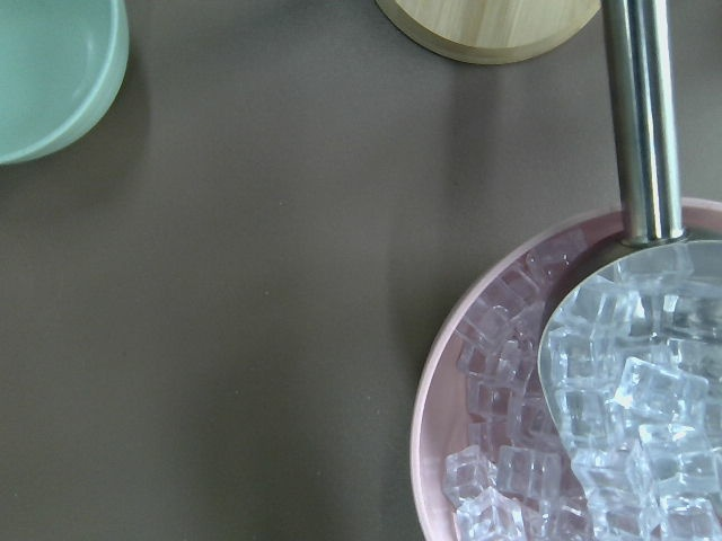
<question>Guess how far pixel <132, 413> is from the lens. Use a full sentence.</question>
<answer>Pixel <132, 413> is at a depth of 30.3 cm.</answer>
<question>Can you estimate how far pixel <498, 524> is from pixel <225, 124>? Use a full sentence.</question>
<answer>The distance of pixel <225, 124> from pixel <498, 524> is about 25.3 cm.</answer>
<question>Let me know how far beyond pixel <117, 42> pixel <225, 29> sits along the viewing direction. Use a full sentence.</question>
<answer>Along the depth axis, pixel <225, 29> lies beyond pixel <117, 42> by 5.3 cm.</answer>
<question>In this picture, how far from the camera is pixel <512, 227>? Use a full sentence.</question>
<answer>The distance from the camera to pixel <512, 227> is 30.3 cm.</answer>
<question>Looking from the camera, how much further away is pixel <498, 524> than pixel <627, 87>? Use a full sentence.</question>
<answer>Relative to the camera, pixel <498, 524> is deeper than pixel <627, 87> by 6.8 cm.</answer>
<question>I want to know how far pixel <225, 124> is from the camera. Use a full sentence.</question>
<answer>Along the camera's viewing axis, pixel <225, 124> is 29.5 cm out.</answer>
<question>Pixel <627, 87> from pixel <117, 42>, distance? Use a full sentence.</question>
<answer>The direct distance between pixel <627, 87> and pixel <117, 42> works out to 21.7 cm.</answer>
